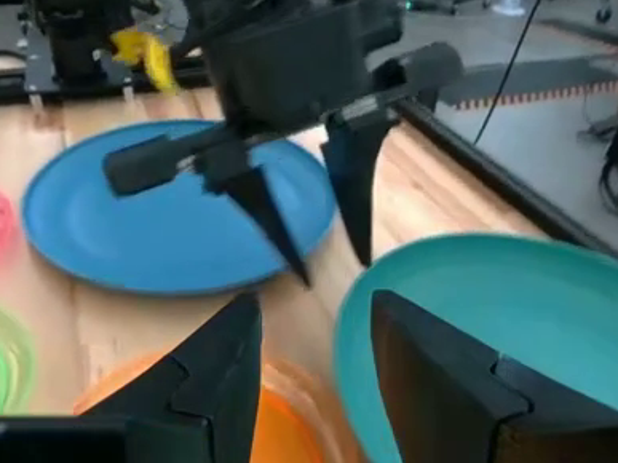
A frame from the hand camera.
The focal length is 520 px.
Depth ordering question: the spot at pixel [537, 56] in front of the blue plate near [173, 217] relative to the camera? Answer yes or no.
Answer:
no
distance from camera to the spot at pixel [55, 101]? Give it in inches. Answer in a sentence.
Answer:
Seen from the camera, the spot at pixel [55, 101] lies at a depth of 22.9 in.
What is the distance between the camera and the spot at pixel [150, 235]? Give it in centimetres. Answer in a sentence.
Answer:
From the viewpoint of this photo, the spot at pixel [150, 235] is 39.9 cm away.
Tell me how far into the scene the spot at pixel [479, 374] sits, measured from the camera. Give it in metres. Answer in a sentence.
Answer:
The spot at pixel [479, 374] sits 0.071 m from the camera.
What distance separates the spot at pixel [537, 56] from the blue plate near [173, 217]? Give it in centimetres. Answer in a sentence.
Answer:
The vector from the spot at pixel [537, 56] to the blue plate near [173, 217] has a length of 357.1 cm.
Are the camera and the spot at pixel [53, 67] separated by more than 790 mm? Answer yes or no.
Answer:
no
